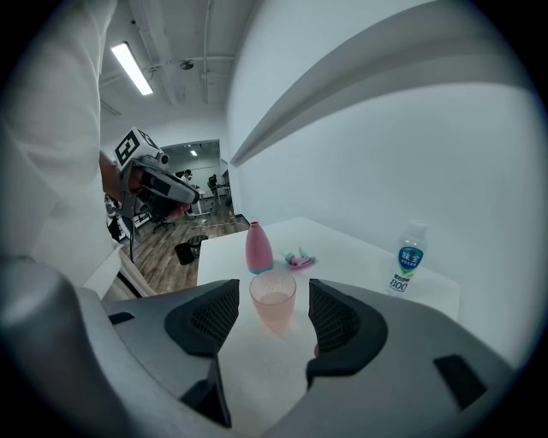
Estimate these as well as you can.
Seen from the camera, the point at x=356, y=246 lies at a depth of 44 cm.
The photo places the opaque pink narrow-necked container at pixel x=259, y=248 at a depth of 36 cm.
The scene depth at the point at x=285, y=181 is 106 cm.
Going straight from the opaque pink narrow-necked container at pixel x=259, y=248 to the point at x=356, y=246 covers 37 cm.
